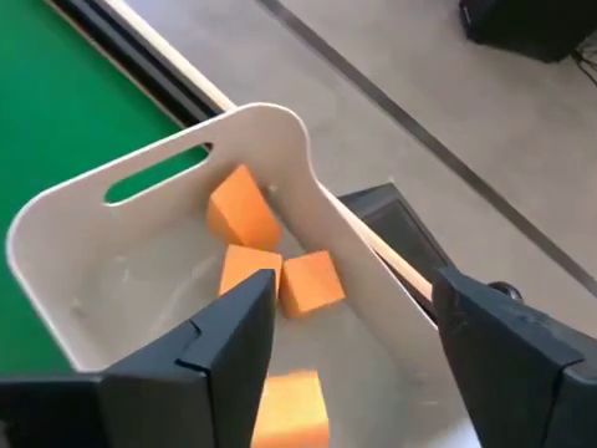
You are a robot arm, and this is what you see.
Quick one: depth of the surface at <469, 222>?
a) 6.178 metres
b) 1.418 metres
c) 2.960 metres
b)
What's the distance to the surface at <246, 299> from the camera position?
a) 0.086 metres
b) 0.184 metres
a)
What's the camera's distance to the surface at <337, 92>?
a) 1.507 metres
b) 0.804 metres
a)
Say the depth of the surface at <128, 140>.
a) 0.272 metres
b) 2.092 metres
c) 0.537 metres
d) 1.060 metres
a)
the depth at the surface at <518, 359>?
a) 0.038 metres
b) 0.070 metres
c) 0.021 metres
b)
